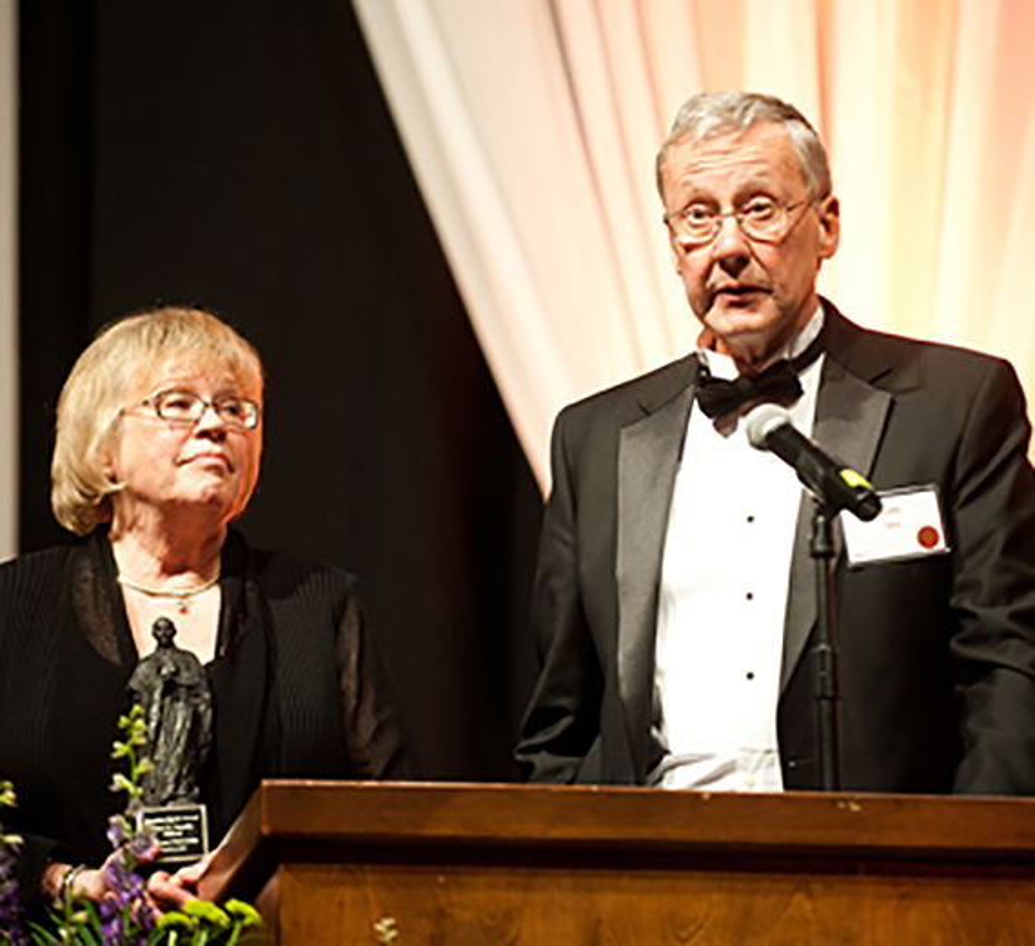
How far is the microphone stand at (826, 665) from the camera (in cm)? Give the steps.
Edges: (821, 506), (830, 791)
Physical size parallel to the image plane ≈ 24.2 cm
Size in the image = √((830 - 821)² + (791 - 506)²) = 285 px
Focal length ≈ 6050 px
Distance from the camera = focal length · physical size / size in the image = 6050 · 24.2 / 285 = 513.7 cm
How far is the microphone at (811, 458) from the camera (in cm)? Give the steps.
Edges: (750, 413), (874, 518)
Physical size parallel to the image plane ≈ 13.8 cm
Size in the image = √((874 - 750)² + (518 - 413)²) = 162 px
Distance from the camera = focal length · physical size / size in the image = 6050 · 13.8 / 162 = 515.4 cm
